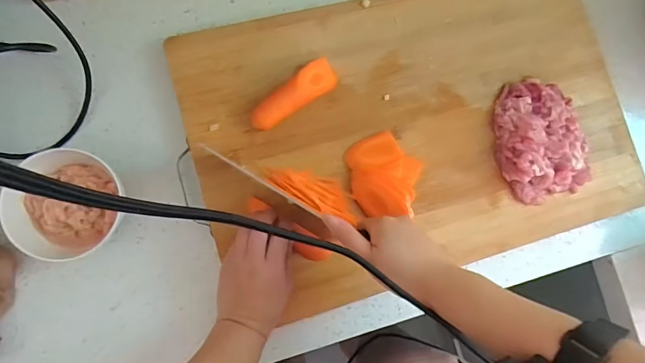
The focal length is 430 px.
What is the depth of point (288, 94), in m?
0.49
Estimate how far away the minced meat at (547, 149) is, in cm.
54.8
